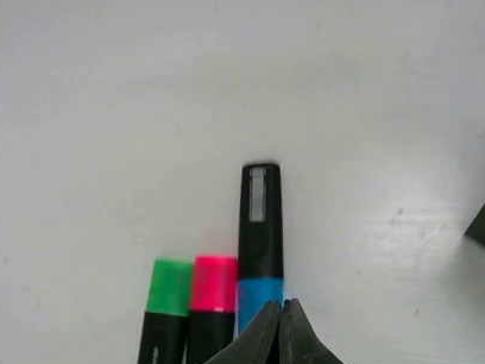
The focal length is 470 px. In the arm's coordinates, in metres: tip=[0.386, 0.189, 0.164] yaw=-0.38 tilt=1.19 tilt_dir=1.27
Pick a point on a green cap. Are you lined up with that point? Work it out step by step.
Green cap: at (171, 275)
Spot straight below the gripper: (335, 348)
Error right in the picture ~ -0.094 m
Error up in the picture ~ 0.044 m
Picture right, in the arm's axes = (cos(yaw), sin(yaw)) = (cos(-0.38), sin(-0.38)) = (0.929, -0.371)
Picture up, in the arm's axes = (-sin(yaw), cos(yaw)) = (0.371, 0.929)
Move = error right * picture right + error up * picture up = -0.094 * (0.929, -0.371) + 0.044 * (0.371, 0.929) = (-0.071, 0.076) m
Target = tip + move = (0.386, 0.189) + (-0.071, 0.076) = (0.315, 0.265) m
Distance to move = sqrt((-0.071)**2 + 0.076**2) = 0.104 m
Lined up (within 0.02 m)? 0.104 >= 0.02, so no
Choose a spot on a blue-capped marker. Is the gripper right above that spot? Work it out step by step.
Blue-capped marker: at (262, 245)
Spot straight below the gripper: (335, 348)
Error right in the picture ~ -0.038 m
Error up in the picture ~ 0.058 m
Picture right, in the arm's axes = (cos(yaw), sin(yaw)) = (cos(-0.38), sin(-0.38)) = (0.929, -0.371)
Picture up, in the arm's axes = (-sin(yaw), cos(yaw)) = (0.371, 0.929)
Move = error right * picture right + error up * picture up = -0.038 * (0.929, -0.371) + 0.058 * (0.371, 0.929) = (-0.014, 0.068) m
Target = tip + move = (0.386, 0.189) + (-0.014, 0.068) = (0.372, 0.257) m
Distance to move = sqrt((-0.014)**2 + 0.068**2) = 0.069 m
Lined up (within 0.02 m)? 0.069 >= 0.02, so no
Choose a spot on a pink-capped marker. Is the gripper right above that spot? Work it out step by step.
Pink-capped marker: at (214, 275)
Spot straight below the gripper: (335, 348)
Error right in the picture ~ -0.066 m
Error up in the picture ~ 0.042 m
Picture right, in the arm's axes = (cos(yaw), sin(yaw)) = (cos(-0.38), sin(-0.38)) = (0.929, -0.371)
Picture up, in the arm's axes = (-sin(yaw), cos(yaw)) = (0.371, 0.929)
Move = error right * picture right + error up * picture up = -0.066 * (0.929, -0.371) + 0.042 * (0.371, 0.929) = (-0.046, 0.064) m
Target = tip + move = (0.386, 0.189) + (-0.046, 0.064) = (0.340, 0.253) m
Distance to move = sqrt((-0.046)**2 + 0.064**2) = 0.079 m
Lined up (within 0.02 m)? 0.079 >= 0.02, so no
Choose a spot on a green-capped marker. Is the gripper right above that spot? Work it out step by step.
Green-capped marker: at (163, 332)
Spot straight below the gripper: (335, 348)
Error right in the picture ~ -0.097 m
Error up in the picture ~ 0.011 m
Picture right, in the arm's axes = (cos(yaw), sin(yaw)) = (cos(-0.38), sin(-0.38)) = (0.929, -0.371)
Picture up, in the arm's axes = (-sin(yaw), cos(yaw)) = (0.371, 0.929)
Move = error right * picture right + error up * picture up = -0.097 * (0.929, -0.371) + 0.011 * (0.371, 0.929) = (-0.086, 0.046) m
Target = tip + move = (0.386, 0.189) + (-0.086, 0.046) = (0.300, 0.235) m
Distance to move = sqrt((-0.086)**2 + 0.046**2) = 0.098 m
Lined up (within 0.02 m)? 0.098 >= 0.02, so no
